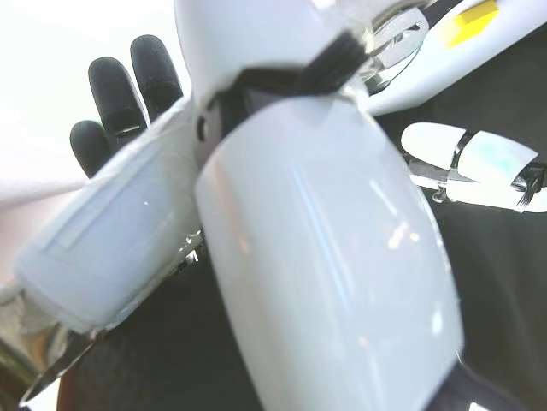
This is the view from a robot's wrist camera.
the point at (415,134) z-depth	21.5 centimetres
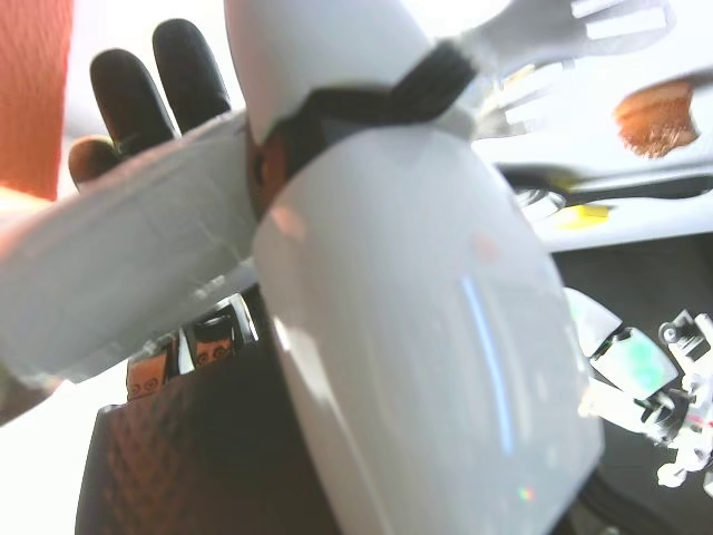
the point at (680,429) z-depth	15.7 centimetres
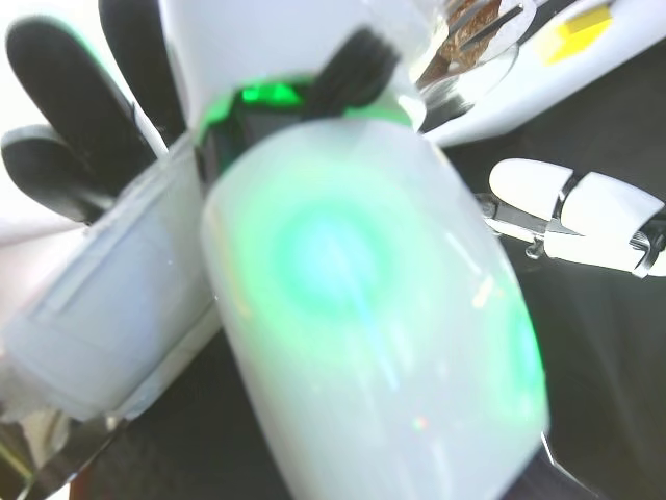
the point at (649,234) z-depth	17.4 centimetres
